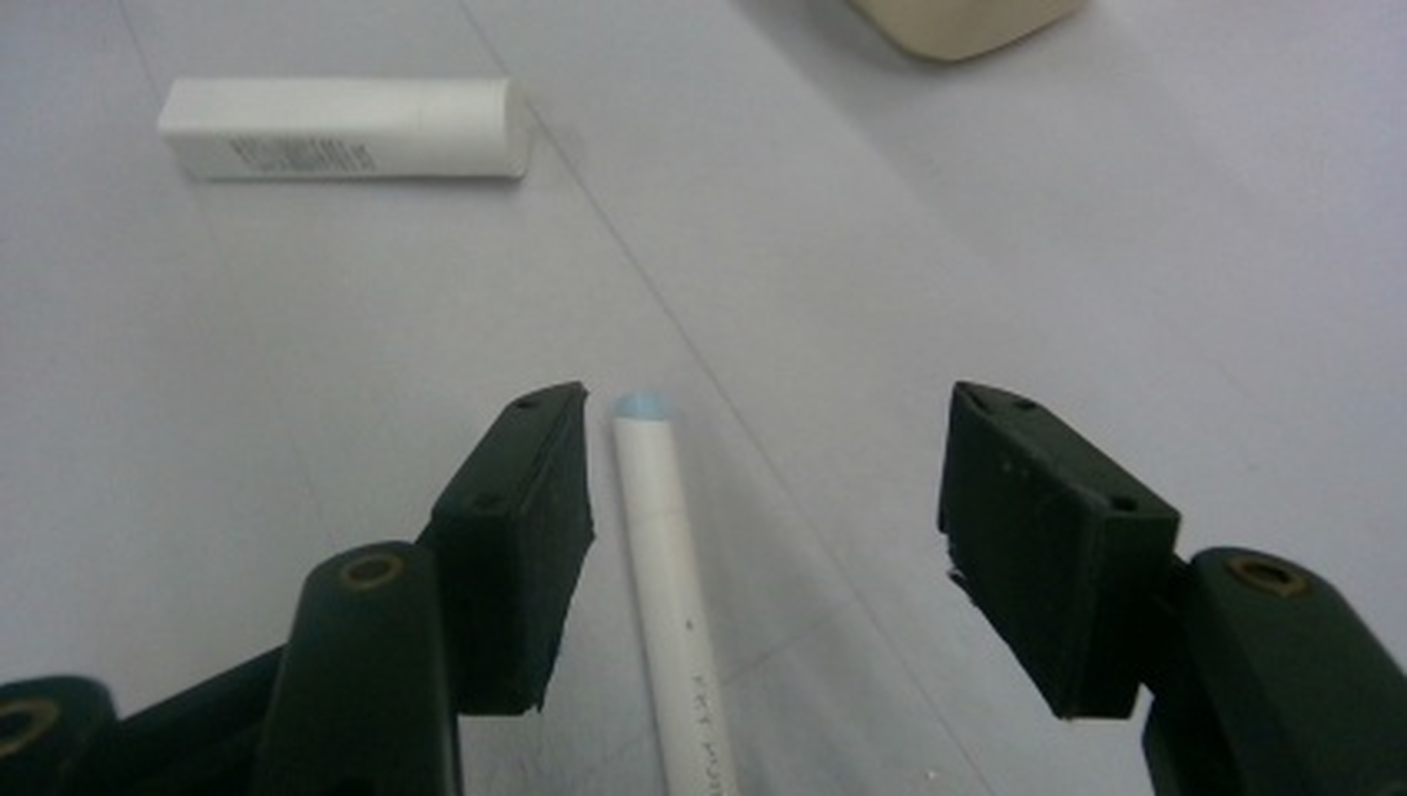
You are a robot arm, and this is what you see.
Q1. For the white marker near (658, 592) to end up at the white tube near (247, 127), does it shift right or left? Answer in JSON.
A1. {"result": "left"}

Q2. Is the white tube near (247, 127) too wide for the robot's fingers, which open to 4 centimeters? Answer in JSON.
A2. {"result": false}

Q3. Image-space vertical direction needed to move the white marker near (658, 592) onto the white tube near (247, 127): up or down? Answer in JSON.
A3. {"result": "up"}

